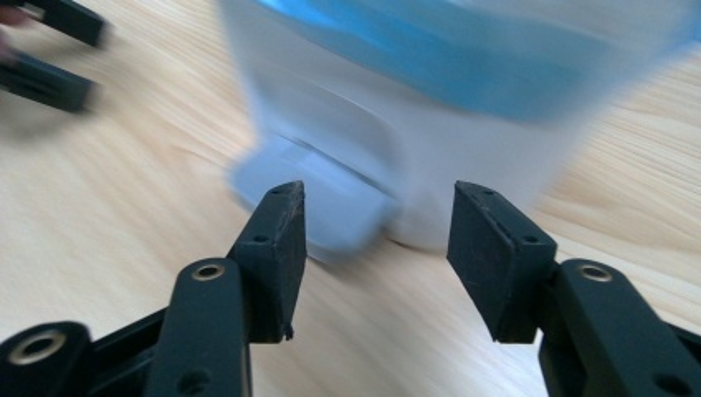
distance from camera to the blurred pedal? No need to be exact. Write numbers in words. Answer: Fourteen centimetres.
